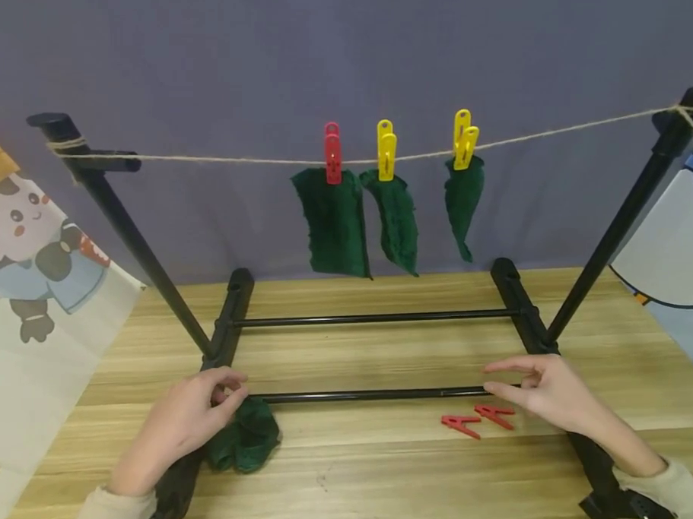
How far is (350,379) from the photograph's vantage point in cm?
58.4

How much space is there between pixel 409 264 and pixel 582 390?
9.53 inches

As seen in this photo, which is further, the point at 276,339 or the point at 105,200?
the point at 276,339

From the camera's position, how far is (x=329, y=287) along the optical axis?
737 mm

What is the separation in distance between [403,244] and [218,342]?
390 millimetres

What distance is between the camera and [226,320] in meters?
0.642

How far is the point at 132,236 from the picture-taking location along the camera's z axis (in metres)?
0.386

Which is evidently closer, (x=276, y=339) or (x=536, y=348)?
(x=536, y=348)

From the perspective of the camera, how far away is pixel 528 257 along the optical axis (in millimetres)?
743

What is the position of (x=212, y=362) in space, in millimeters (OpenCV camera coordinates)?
(-215, 183, 578)

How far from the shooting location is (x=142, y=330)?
691mm

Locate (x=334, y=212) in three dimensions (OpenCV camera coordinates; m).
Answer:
(-0.012, -0.052, 0.353)

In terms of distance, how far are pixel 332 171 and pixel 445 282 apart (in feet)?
1.636

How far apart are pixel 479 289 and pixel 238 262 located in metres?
0.499

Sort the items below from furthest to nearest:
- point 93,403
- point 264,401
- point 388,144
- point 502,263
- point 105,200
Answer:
1. point 502,263
2. point 93,403
3. point 264,401
4. point 105,200
5. point 388,144

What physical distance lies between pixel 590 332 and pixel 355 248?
51.6cm

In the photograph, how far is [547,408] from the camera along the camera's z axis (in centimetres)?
38.2

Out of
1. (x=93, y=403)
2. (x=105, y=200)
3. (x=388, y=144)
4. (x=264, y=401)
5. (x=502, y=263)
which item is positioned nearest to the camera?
(x=388, y=144)

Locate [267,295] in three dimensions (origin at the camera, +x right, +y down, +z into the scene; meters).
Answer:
(-0.159, 0.080, 0.725)

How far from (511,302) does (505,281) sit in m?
0.048

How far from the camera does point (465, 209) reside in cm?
34.9

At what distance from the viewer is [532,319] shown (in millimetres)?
602
